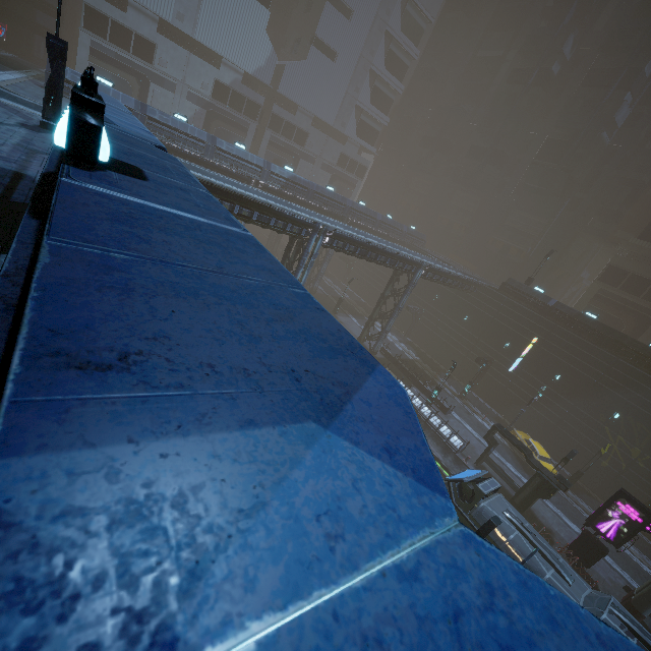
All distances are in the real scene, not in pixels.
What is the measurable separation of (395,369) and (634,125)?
1824 inches

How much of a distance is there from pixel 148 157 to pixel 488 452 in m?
30.2

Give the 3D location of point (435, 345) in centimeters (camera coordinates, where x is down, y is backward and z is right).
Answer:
(281, -4616, 1565)

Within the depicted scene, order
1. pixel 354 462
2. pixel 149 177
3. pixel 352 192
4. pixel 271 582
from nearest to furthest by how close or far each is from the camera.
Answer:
pixel 271 582 → pixel 354 462 → pixel 149 177 → pixel 352 192

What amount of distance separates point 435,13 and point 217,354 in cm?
8466

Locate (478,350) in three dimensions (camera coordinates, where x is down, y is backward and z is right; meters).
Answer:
(3.16, -41.25, 19.40)

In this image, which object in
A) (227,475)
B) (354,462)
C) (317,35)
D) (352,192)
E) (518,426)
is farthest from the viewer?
(352,192)

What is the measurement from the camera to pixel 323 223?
950 inches

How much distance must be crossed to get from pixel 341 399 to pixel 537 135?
68757 mm

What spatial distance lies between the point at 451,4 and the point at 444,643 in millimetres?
92187

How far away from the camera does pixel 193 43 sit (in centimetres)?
4775

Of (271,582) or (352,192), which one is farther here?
(352,192)

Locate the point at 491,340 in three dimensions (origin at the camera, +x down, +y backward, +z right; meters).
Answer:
(1.83, -40.31, 20.60)

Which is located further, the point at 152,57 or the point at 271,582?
the point at 152,57

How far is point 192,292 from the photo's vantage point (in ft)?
4.25

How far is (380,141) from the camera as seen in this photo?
235ft

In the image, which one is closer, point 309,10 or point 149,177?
point 149,177

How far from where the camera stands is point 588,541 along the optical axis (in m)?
21.3

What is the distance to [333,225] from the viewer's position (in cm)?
2556

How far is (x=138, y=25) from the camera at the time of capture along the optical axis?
42000mm

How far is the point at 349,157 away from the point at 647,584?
230 feet

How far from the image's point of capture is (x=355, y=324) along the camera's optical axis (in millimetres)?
44594

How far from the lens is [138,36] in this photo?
42656 millimetres
